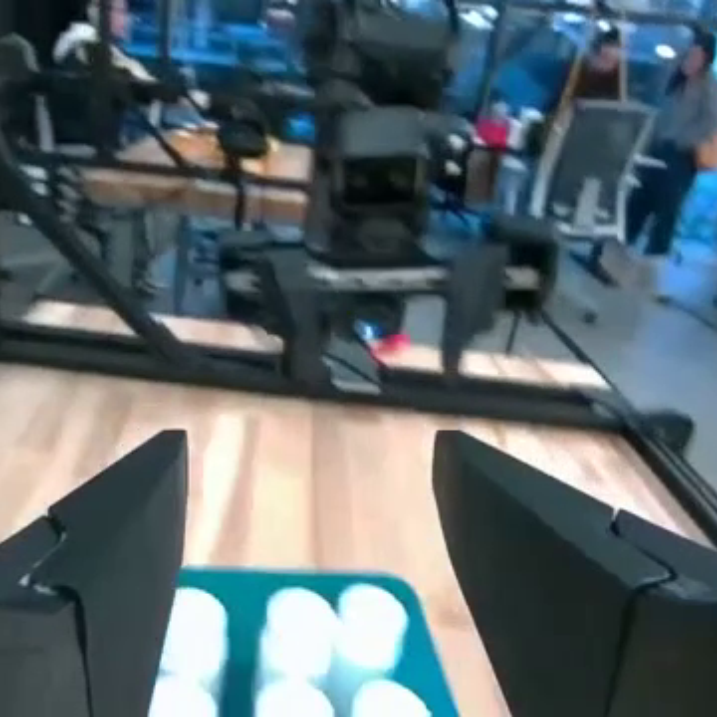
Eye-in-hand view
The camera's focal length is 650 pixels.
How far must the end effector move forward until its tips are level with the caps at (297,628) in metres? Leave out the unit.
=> 0.175
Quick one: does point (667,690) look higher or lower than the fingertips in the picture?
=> lower
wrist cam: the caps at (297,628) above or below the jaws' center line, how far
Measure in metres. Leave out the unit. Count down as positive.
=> 0.201
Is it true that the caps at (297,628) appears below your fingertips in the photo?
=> yes
